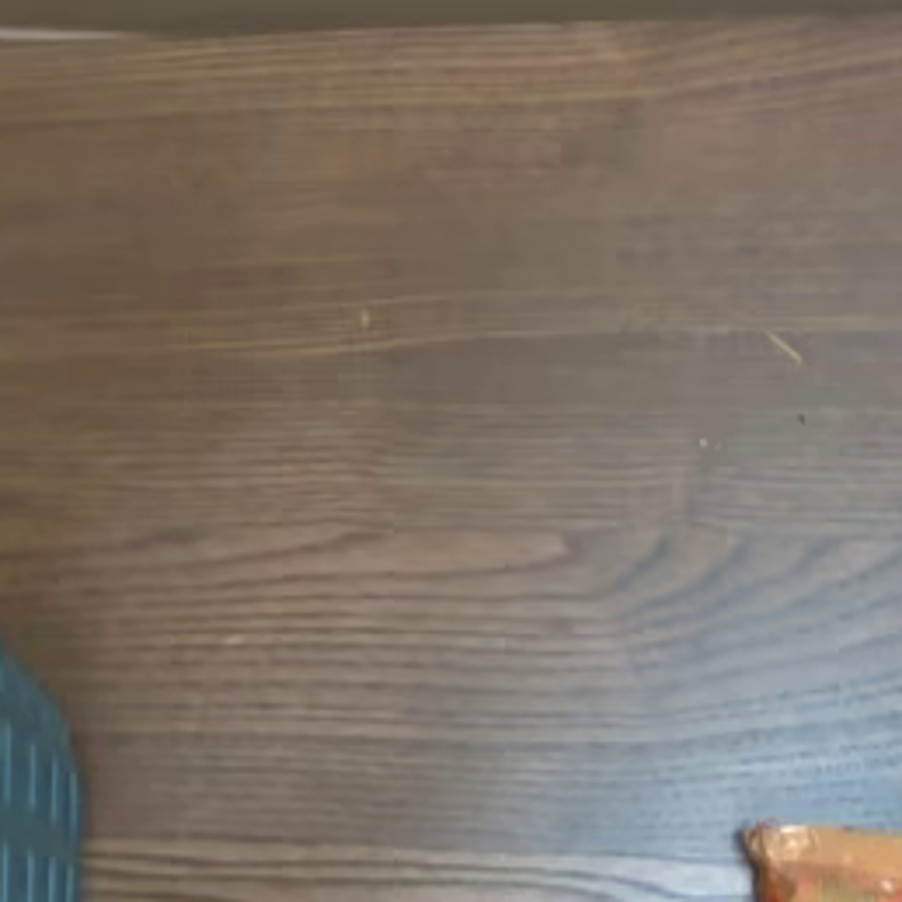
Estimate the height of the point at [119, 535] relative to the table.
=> 0.0 inches
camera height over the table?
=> 16.4 inches
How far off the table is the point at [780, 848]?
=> 0.7 inches
